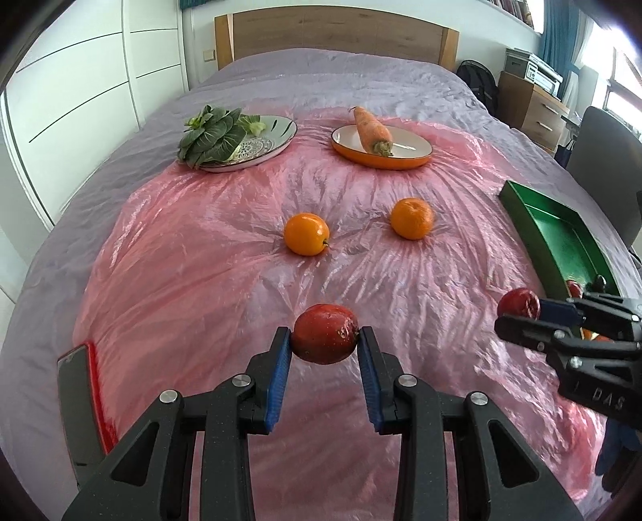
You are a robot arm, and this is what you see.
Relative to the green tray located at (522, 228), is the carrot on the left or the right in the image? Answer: Left
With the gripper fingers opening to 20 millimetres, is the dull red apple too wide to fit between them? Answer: Yes
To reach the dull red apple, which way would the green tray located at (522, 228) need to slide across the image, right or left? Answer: Left
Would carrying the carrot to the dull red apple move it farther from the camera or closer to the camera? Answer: Closer
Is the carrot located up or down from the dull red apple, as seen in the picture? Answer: Up
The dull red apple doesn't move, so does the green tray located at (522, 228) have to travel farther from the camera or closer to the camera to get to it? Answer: Closer
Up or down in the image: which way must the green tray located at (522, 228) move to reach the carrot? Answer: Up
